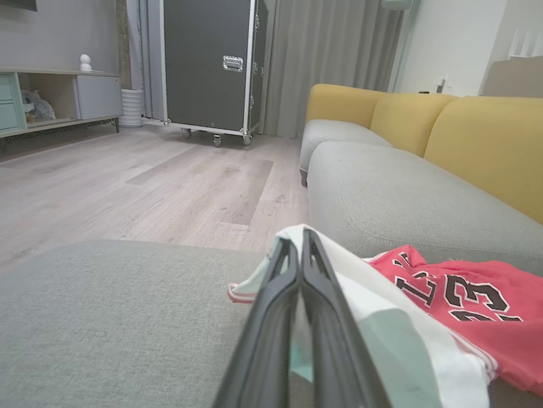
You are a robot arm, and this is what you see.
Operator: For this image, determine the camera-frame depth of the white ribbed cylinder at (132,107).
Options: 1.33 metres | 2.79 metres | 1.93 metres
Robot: 2.79 metres
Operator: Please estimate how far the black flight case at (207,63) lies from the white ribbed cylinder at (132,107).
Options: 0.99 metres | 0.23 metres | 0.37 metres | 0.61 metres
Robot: 0.99 metres
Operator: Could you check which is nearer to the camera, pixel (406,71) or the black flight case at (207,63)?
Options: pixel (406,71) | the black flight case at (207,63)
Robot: the black flight case at (207,63)
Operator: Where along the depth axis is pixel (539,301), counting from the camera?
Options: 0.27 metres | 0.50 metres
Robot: 0.27 metres
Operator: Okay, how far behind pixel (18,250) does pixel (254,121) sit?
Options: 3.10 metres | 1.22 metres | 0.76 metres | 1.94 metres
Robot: 1.94 metres
